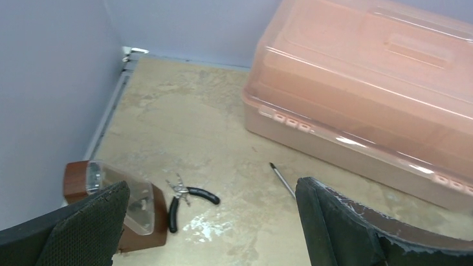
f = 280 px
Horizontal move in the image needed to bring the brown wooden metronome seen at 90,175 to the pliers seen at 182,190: right.
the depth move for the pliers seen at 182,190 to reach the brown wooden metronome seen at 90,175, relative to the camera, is closer
